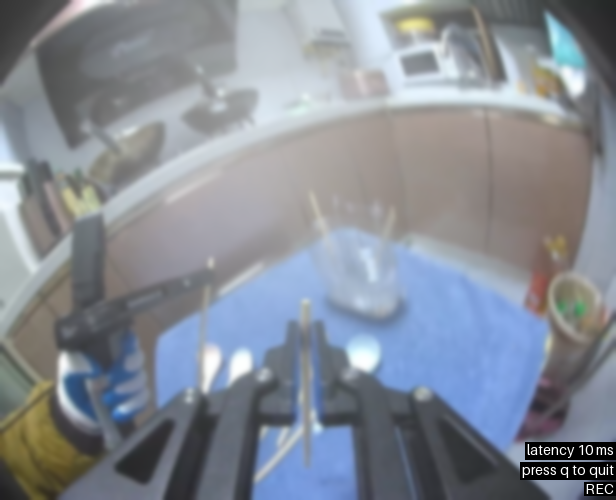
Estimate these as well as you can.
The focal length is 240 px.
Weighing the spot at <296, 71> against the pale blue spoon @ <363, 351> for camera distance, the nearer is the pale blue spoon @ <363, 351>.
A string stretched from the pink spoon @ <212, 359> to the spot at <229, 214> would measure 387 millimeters.
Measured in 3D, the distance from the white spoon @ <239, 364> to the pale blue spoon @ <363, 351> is 201 millimeters.
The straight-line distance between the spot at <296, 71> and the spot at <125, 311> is 1522 millimeters.
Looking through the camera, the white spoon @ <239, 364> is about 359 millimeters away.
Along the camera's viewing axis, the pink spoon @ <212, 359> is 379 millimeters out.
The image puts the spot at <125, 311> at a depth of 140 millimeters.
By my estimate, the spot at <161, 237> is 514 millimeters from the camera.
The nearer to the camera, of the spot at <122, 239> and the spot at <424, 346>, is the spot at <424, 346>.
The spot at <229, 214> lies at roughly 608 millimeters from the camera.
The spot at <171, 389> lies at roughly 354 millimeters from the camera.
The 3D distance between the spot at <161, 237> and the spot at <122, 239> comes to 106 millimeters.
